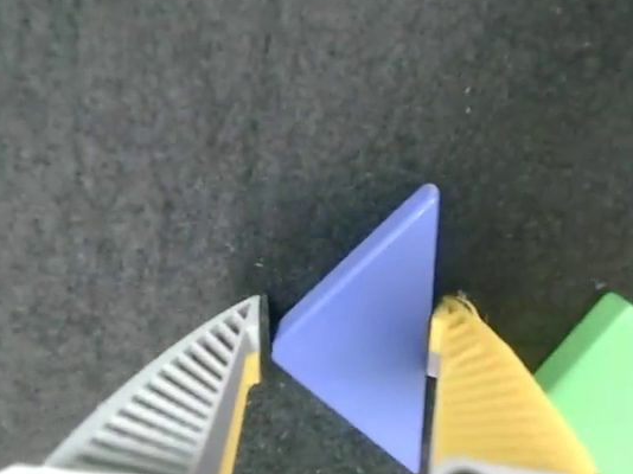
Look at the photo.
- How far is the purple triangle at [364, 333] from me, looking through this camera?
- 11.2 cm
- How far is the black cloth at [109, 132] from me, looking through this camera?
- 10.0 cm
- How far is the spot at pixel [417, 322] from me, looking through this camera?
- 11.1 cm
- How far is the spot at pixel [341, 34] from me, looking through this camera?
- 9.5 cm
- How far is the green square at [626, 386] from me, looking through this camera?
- 11.4 cm
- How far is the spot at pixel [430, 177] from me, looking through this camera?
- 10.6 cm
